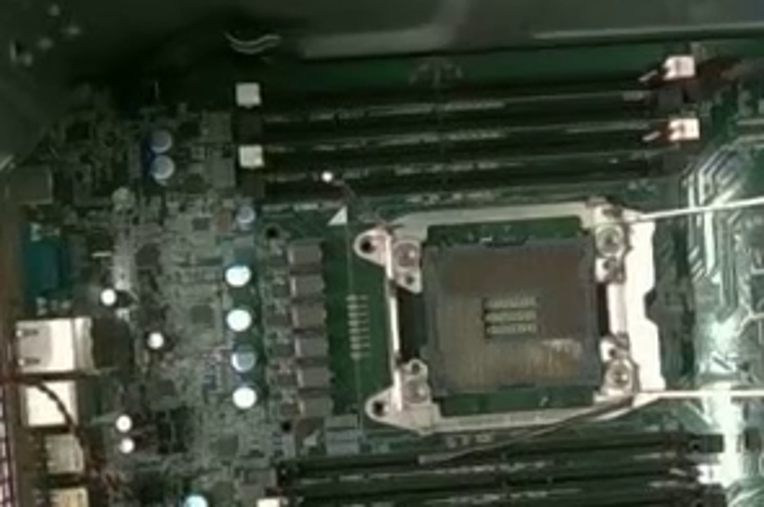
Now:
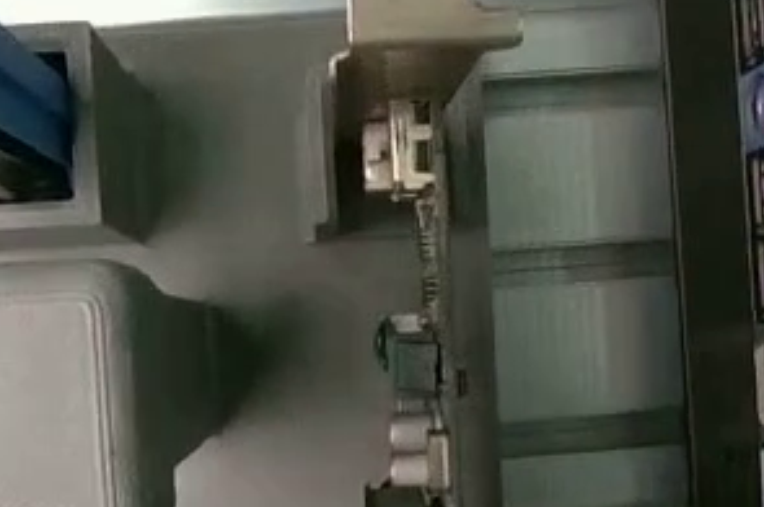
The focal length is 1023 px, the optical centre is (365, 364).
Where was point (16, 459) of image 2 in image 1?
out of view
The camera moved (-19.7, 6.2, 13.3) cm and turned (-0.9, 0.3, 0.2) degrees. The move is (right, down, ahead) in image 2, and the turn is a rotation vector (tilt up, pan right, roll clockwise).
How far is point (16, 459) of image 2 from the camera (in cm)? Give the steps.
In image 1: out of view, so can't triangulate
Estimated depth ~ 9.1 cm
